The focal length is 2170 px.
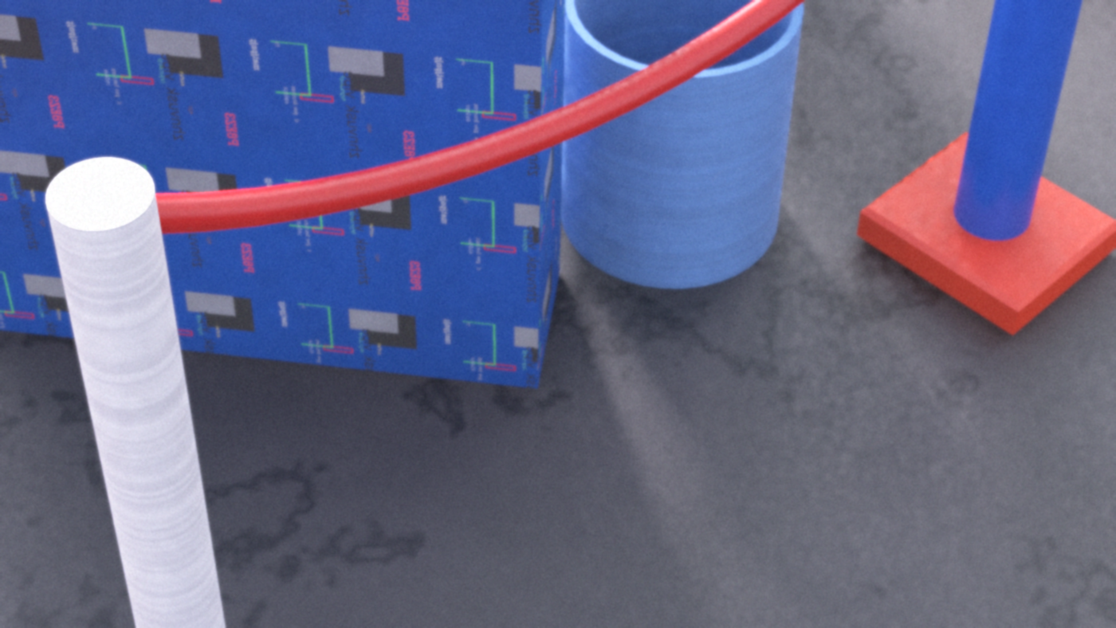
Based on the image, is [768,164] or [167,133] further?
[768,164]

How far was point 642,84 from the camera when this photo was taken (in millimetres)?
528

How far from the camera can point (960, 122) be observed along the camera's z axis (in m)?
0.799

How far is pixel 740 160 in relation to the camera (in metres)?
0.702

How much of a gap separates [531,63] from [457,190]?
5.6cm

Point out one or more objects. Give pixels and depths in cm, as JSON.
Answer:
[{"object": "mug", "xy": [679, 150], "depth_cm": 69.2}]

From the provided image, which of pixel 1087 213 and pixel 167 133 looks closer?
pixel 167 133

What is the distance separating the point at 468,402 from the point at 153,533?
23.9cm

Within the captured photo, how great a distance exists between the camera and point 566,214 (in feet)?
2.456

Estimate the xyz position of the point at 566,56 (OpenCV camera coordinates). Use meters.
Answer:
(0.003, -0.083, 0.703)

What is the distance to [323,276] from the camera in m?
0.679

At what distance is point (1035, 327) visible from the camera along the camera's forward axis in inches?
28.61

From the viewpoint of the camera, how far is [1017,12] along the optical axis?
668 millimetres

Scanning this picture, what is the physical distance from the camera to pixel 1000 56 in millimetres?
683

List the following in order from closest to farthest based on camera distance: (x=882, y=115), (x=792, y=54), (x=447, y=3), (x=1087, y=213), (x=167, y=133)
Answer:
(x=447, y=3)
(x=167, y=133)
(x=792, y=54)
(x=1087, y=213)
(x=882, y=115)

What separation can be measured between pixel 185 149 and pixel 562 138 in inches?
6.97

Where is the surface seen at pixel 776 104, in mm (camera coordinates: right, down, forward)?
(70, -67, 697)

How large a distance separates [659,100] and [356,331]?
4.78 inches
